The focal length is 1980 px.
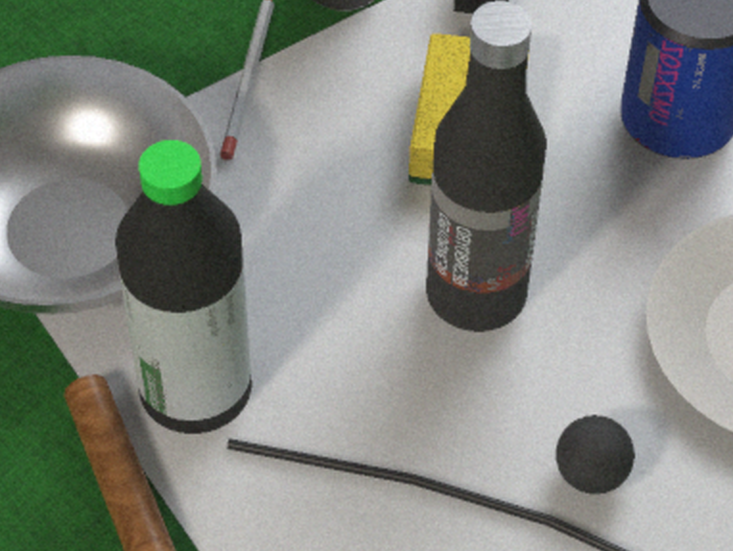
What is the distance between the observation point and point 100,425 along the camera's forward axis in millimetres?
1083

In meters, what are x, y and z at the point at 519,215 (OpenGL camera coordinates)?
(0.082, 0.032, -1.066)

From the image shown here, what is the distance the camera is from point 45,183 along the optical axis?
3.952 feet

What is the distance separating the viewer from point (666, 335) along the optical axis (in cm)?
113.3

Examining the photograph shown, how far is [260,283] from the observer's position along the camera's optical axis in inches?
46.01

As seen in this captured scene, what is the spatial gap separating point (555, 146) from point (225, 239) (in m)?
0.305

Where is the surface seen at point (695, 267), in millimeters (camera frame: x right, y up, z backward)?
(193, 5, -1162)

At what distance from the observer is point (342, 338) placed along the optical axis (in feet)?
3.762

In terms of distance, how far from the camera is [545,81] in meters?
1.260

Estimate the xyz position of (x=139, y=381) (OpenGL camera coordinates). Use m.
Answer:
(-0.126, -0.058, -1.096)

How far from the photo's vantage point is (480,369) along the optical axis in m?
1.135

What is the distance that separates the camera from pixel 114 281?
1.160 meters

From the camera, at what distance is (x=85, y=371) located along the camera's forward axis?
1.132 metres
